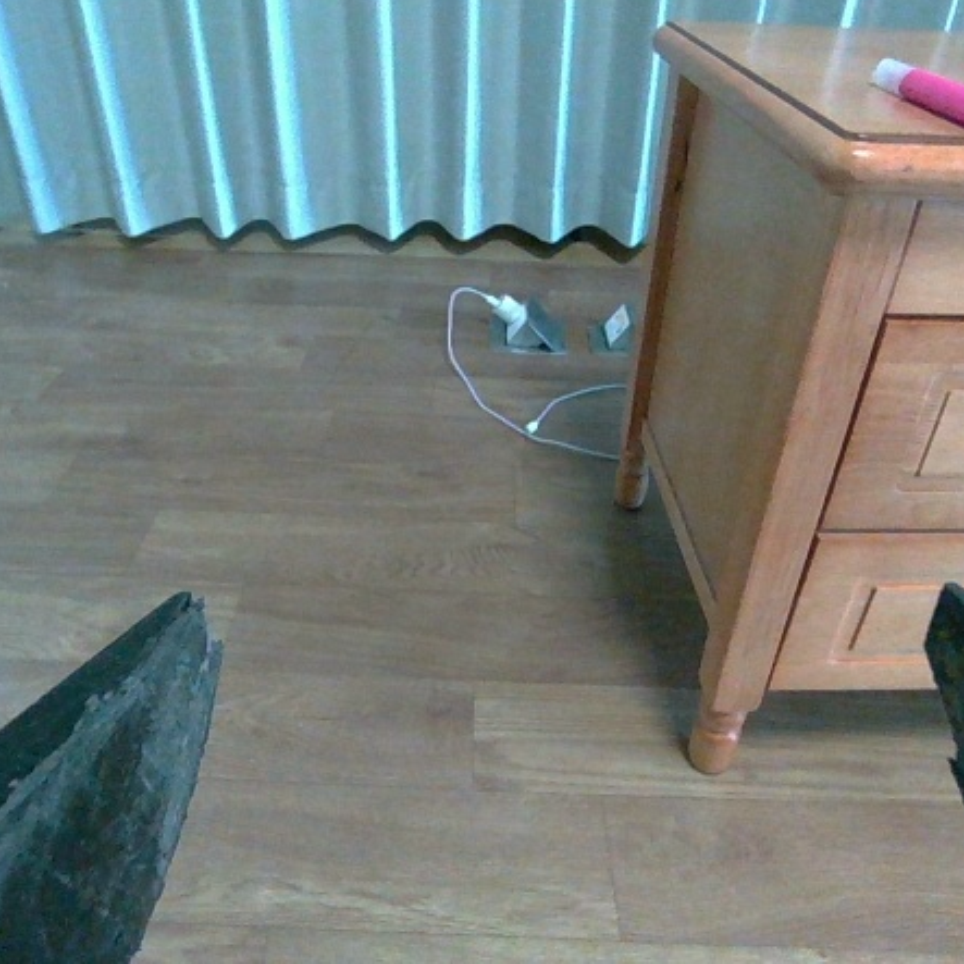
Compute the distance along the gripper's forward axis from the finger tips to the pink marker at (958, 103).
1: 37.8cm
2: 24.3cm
1
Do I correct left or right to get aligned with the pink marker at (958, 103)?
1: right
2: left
1
